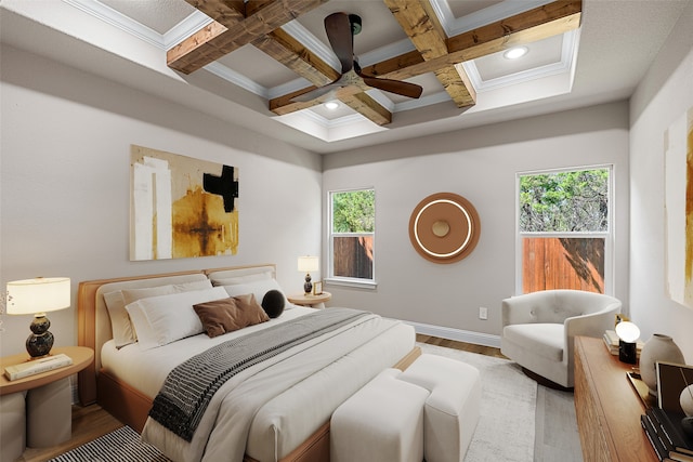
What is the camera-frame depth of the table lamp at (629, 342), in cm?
201.0
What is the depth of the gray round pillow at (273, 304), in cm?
325.2
